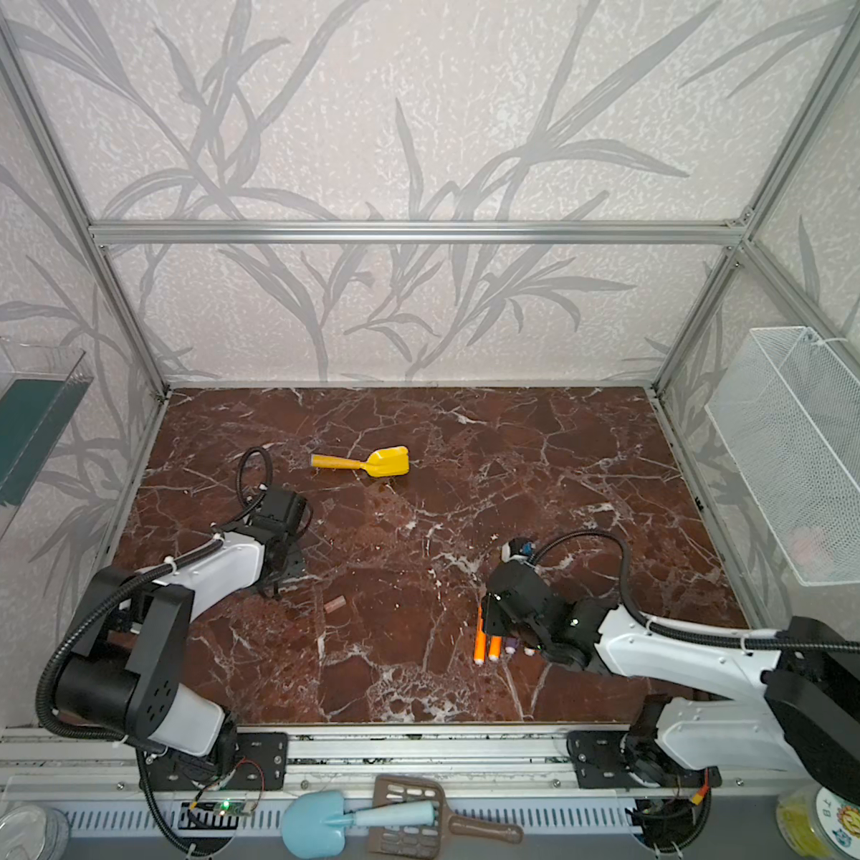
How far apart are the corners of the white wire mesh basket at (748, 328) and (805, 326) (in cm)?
9.5
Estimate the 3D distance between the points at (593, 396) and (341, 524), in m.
0.662
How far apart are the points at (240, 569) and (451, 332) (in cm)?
74.7
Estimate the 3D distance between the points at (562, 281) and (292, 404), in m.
0.640
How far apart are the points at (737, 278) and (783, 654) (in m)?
0.812
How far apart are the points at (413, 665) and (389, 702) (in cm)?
6.6
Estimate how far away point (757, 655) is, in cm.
47.3
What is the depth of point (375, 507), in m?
1.031
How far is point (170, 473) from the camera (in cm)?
108.8
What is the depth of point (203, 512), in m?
1.026
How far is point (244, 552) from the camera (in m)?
0.628
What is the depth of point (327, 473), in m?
1.088
